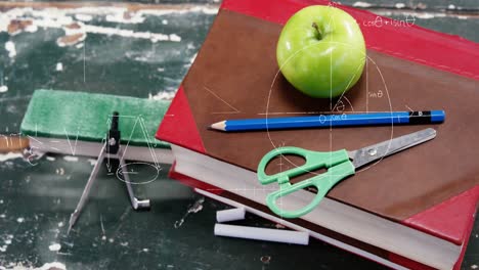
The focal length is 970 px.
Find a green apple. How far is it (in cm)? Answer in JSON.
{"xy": [321, 51], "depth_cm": 70.2}
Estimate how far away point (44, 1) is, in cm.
93.8
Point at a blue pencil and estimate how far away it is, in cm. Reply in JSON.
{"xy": [333, 121], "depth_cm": 73.3}
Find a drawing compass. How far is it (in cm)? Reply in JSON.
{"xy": [109, 153], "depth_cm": 82.4}
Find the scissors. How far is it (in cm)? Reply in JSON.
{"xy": [334, 167], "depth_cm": 71.4}
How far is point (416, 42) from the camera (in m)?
0.778
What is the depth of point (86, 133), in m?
0.818
